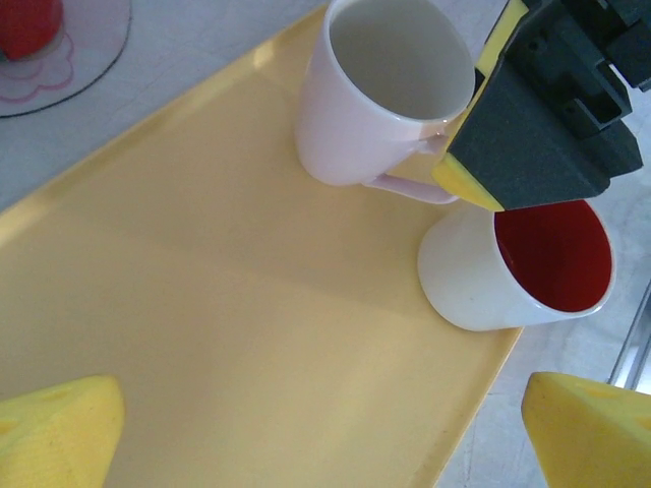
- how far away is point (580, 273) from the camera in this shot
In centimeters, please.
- ~23.6 centimeters
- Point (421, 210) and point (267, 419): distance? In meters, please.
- ~0.175 meters
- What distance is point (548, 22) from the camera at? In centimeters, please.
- ~11.9 centimeters
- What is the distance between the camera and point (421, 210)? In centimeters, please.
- ~29.1 centimeters
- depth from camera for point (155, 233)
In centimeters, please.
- ~22.9 centimeters
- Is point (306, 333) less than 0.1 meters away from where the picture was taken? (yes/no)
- no
